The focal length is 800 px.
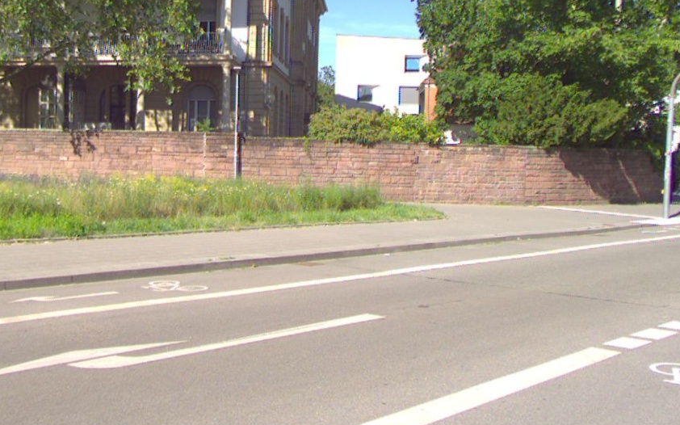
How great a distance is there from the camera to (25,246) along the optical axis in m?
12.0

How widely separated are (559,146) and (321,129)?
10.1 metres

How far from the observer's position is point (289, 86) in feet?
169

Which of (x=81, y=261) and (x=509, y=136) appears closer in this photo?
(x=81, y=261)

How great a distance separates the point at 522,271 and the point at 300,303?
5.11 m

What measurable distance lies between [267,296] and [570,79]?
95.5 ft

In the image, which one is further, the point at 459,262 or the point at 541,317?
the point at 459,262

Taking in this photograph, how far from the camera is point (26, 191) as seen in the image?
16681mm

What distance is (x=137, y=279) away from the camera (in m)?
10.5

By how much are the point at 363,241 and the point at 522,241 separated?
4.69m

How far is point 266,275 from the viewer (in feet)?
38.0

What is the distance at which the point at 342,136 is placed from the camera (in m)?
30.6

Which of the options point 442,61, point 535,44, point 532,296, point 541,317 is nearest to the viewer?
point 541,317

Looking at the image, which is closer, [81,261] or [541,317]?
[541,317]

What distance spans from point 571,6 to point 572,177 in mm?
6792

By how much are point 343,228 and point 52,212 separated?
6.51 meters

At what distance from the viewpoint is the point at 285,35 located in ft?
161

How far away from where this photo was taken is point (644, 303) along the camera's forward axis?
10.6m

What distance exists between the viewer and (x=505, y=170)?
33.7 meters

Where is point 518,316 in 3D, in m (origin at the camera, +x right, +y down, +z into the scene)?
(1.80, 1.03, 9.08)

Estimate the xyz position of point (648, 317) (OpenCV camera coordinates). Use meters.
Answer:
(3.17, 1.05, 9.52)

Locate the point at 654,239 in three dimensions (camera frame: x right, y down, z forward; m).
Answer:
(6.88, 0.54, 20.25)

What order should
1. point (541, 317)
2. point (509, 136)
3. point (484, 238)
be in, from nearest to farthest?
point (541, 317) < point (484, 238) < point (509, 136)
